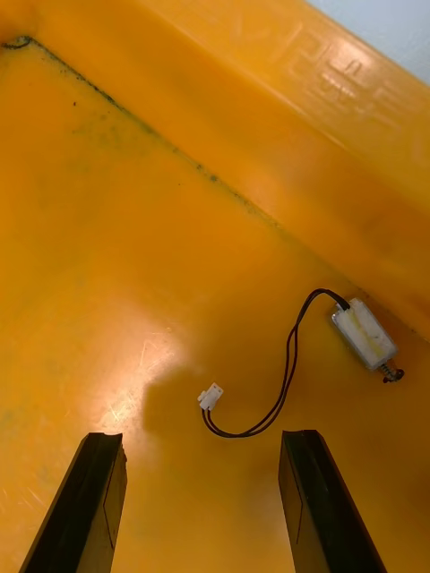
What distance separates the spot at pixel (403, 509) from the camera?
A. 11.5cm
B. 25.4cm
C. 17.1cm
A. 11.5cm

what is distance of the spot at pixel (325, 324) to the camera
A. 1.3cm
B. 5.7cm
C. 2.8cm
D. 11.8cm
D. 11.8cm

Determine whether the spot at pixel (387, 250) or the spot at pixel (313, 288) is closer to the camera.
A. the spot at pixel (313, 288)
B. the spot at pixel (387, 250)
B. the spot at pixel (387, 250)

Work out how far the spot at pixel (407, 223) is from the spot at pixel (387, 250).
A. 3.6cm
B. 1.7cm
B. 1.7cm

What's the distance to the spot at pixel (407, 223) from the camera position?
A. 12.6cm
B. 6.0cm
B. 6.0cm

Between the spot at pixel (403, 509) and the spot at pixel (313, 288), what's the distance?
A. 4.7cm
B. 2.9cm
C. 7.8cm
D. 1.7cm
C. 7.8cm

